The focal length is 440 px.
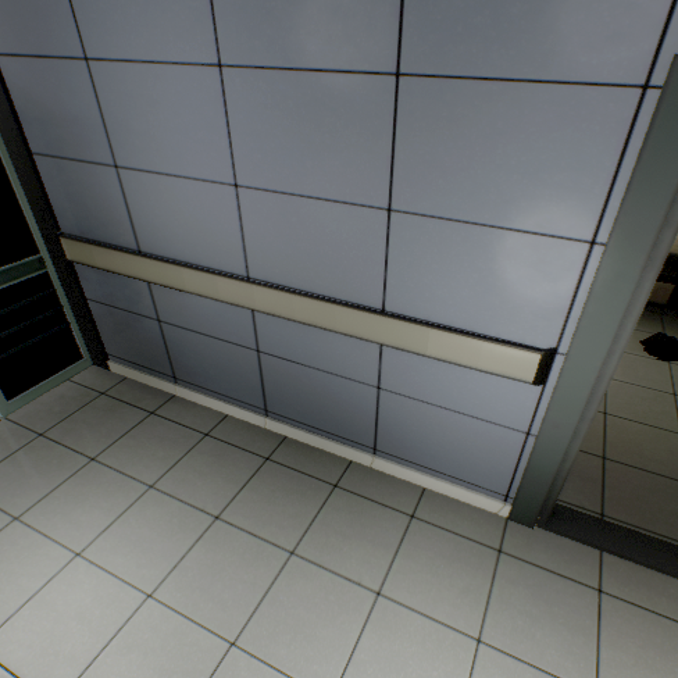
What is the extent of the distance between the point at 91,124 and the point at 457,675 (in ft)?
10.7

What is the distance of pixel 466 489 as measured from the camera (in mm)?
2524

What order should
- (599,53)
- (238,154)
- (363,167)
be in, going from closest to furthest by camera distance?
(599,53) → (363,167) → (238,154)

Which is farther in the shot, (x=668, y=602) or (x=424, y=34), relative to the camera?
(x=668, y=602)

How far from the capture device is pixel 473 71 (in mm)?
1590

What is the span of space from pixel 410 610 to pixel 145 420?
2204mm

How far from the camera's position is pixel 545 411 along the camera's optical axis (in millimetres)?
2037

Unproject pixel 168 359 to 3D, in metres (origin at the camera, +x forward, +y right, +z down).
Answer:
(3.29, -1.23, 0.16)

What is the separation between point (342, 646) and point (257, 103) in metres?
2.43

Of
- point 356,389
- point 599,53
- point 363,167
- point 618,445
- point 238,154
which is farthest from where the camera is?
point 618,445

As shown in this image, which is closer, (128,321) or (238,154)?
(238,154)

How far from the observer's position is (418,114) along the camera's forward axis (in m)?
1.74

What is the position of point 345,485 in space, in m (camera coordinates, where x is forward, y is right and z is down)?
(2.68, 0.04, 0.91)

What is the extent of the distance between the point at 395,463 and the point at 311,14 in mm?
2237

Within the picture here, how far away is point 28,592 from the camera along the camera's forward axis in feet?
7.06

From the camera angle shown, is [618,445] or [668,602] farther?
[618,445]

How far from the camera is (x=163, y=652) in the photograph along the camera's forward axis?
1908 millimetres

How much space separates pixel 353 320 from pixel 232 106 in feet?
3.61

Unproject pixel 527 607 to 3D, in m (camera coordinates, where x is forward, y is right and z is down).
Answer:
(2.03, 0.92, 1.31)

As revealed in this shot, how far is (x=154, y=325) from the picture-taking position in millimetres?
3164

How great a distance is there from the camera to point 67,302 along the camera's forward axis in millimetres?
3474

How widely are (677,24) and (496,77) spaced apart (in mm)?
502

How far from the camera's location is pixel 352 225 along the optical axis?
6.84ft
